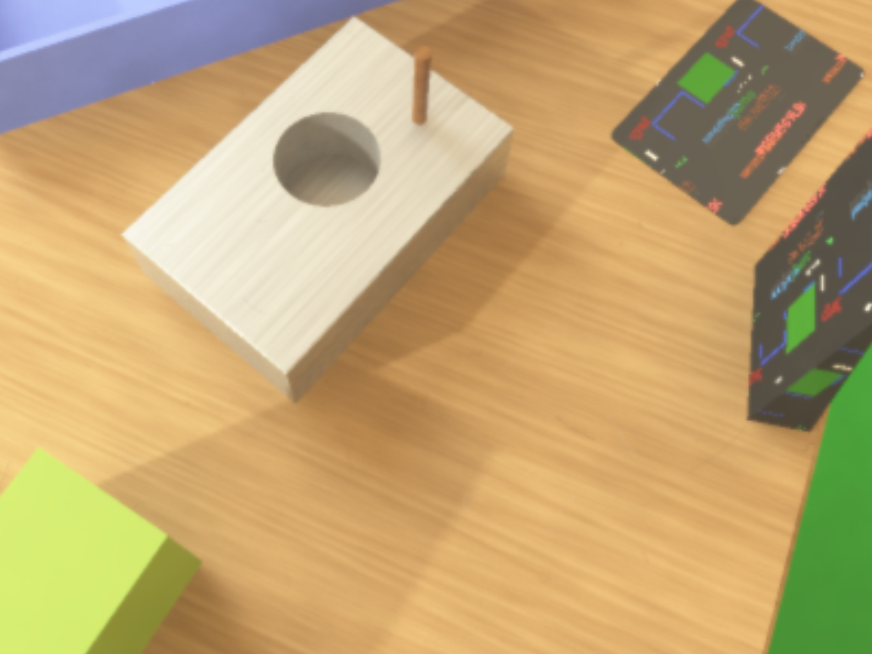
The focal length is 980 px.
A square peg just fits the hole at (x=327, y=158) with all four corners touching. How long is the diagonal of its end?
34 millimeters
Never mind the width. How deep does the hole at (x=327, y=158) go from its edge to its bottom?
27 millimeters
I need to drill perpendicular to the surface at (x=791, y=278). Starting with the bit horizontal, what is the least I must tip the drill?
0 degrees
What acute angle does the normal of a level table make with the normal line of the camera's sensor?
20 degrees
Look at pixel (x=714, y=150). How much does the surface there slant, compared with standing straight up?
90 degrees
